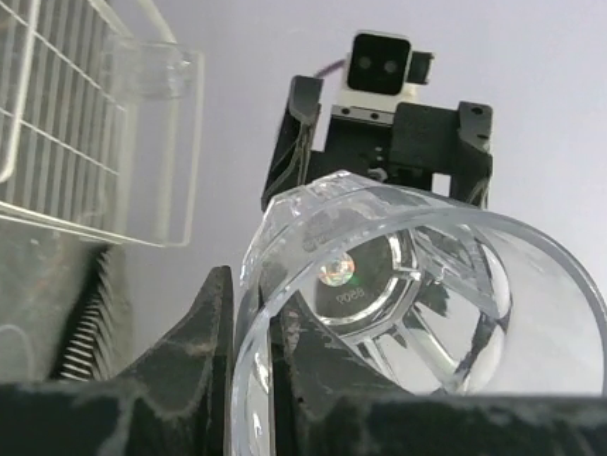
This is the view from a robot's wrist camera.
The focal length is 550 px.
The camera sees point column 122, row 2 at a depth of 30.2 in.
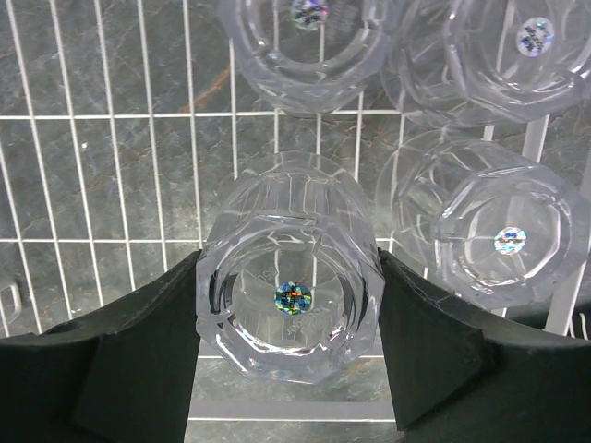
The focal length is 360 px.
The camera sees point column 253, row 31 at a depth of 5.2 in.
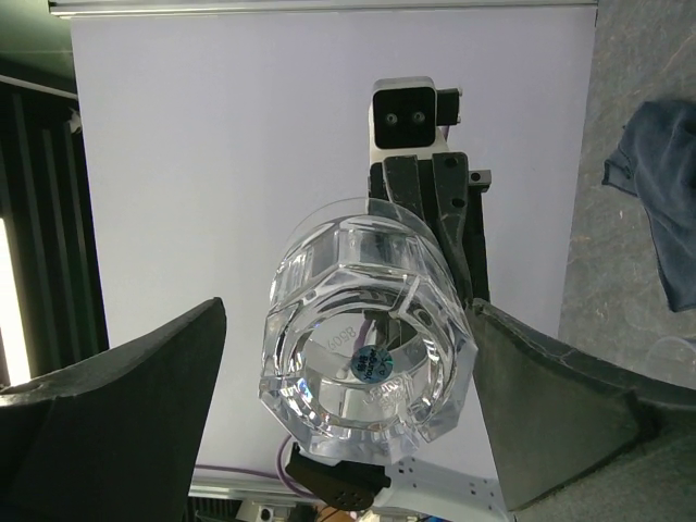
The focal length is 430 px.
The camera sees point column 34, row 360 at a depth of 81.3 in.
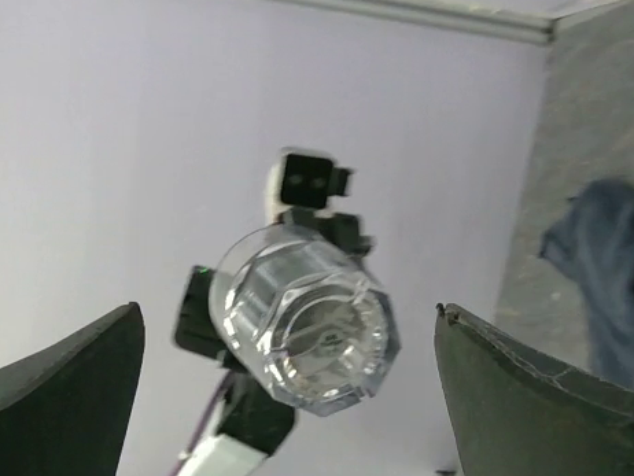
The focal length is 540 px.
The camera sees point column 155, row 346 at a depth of 32.9 in.
